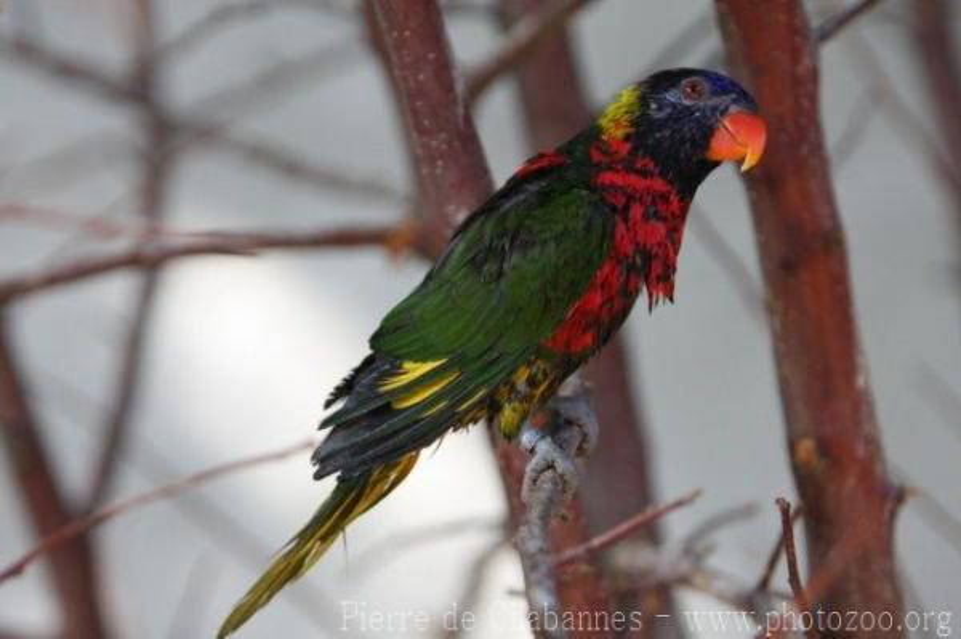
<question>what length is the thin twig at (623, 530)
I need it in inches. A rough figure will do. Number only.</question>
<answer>2</answer>
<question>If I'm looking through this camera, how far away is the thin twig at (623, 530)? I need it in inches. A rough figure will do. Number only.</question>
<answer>26</answer>
